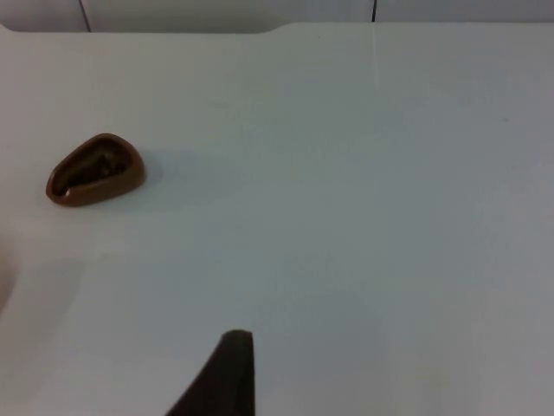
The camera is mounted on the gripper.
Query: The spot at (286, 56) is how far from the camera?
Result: 68.4 centimeters
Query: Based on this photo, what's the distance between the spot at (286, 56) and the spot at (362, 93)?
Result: 12.0 centimeters
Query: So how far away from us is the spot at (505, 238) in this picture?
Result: 48.2 centimeters
